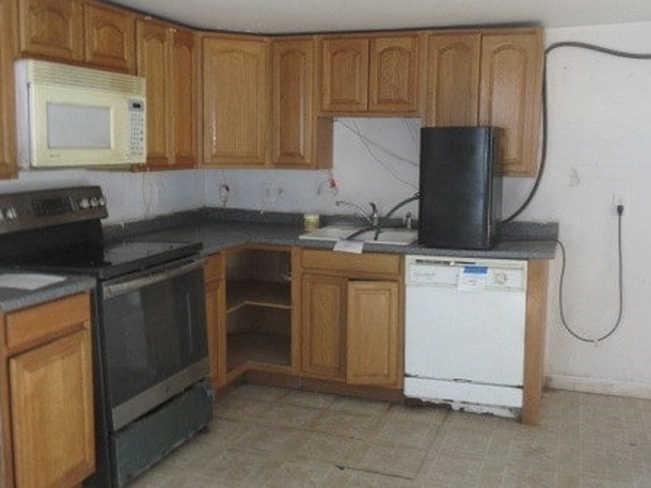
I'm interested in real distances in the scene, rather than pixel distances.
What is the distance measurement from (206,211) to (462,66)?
191cm

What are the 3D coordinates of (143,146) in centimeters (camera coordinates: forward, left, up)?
(348, 90, 48)

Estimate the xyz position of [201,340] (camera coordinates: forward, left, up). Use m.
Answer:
(3.40, 0.59, -0.46)

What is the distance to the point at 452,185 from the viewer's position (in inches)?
141

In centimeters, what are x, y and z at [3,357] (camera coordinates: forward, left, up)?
(234, 106, -38)

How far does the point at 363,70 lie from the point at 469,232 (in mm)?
1136

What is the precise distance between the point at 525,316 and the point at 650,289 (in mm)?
907

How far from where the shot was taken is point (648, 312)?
13.0 feet

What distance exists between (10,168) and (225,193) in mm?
2008

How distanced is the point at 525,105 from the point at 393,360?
151 cm

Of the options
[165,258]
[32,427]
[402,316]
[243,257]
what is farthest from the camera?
[243,257]

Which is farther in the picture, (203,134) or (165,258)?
(203,134)

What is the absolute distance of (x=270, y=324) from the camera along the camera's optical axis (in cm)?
453

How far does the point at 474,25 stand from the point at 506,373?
1.84 m

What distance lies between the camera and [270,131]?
4190 mm

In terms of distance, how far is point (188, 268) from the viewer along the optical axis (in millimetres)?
3274

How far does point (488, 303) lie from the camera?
3.58 meters

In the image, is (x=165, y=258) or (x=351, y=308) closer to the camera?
(x=165, y=258)

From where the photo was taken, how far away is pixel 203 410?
3374 millimetres

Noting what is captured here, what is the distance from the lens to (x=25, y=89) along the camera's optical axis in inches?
109

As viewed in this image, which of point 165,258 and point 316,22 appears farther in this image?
point 316,22

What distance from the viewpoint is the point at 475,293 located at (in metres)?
3.59

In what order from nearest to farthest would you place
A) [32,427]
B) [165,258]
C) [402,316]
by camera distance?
[32,427], [165,258], [402,316]
